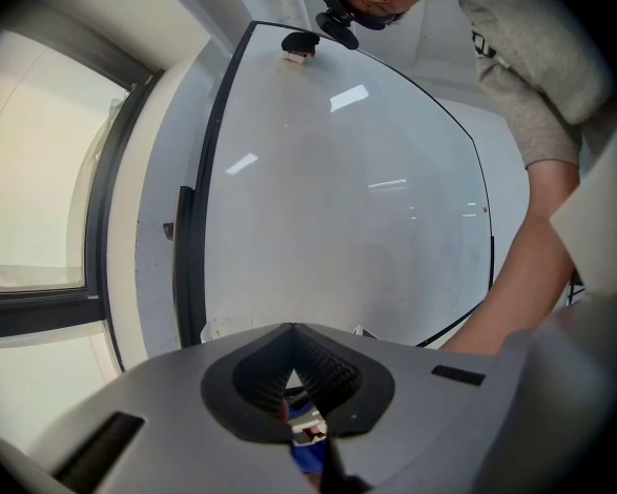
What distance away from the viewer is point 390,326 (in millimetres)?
295

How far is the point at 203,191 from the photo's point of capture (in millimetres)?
176

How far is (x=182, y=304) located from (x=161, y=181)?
18.5 cm

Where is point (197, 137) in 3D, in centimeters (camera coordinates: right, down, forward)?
(-17.0, -17.1, 18.3)

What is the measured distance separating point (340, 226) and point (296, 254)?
0.275ft

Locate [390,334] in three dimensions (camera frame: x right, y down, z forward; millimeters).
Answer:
(177, 187, 296)

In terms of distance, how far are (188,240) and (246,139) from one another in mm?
171

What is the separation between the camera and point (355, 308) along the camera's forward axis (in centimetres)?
26.6

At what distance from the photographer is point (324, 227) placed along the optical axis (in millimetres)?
245

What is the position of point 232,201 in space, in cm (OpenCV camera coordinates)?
(-10.3, -6.3, 19.8)

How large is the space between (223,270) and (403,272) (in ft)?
1.07

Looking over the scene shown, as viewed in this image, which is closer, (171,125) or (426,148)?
(171,125)

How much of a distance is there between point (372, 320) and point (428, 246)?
0.707 ft

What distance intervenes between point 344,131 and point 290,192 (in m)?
0.17

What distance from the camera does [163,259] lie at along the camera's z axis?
18.2 cm

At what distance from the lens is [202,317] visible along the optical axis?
0.558 ft

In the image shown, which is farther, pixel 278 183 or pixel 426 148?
pixel 426 148

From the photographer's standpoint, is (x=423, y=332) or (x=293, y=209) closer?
(x=293, y=209)

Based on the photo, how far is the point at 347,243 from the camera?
25.8 centimetres

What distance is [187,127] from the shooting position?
0.586 ft

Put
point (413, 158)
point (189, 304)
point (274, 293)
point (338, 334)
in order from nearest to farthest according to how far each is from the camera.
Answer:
point (338, 334) < point (189, 304) < point (274, 293) < point (413, 158)

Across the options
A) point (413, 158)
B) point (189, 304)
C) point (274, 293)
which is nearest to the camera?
point (189, 304)

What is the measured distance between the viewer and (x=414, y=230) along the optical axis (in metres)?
0.31
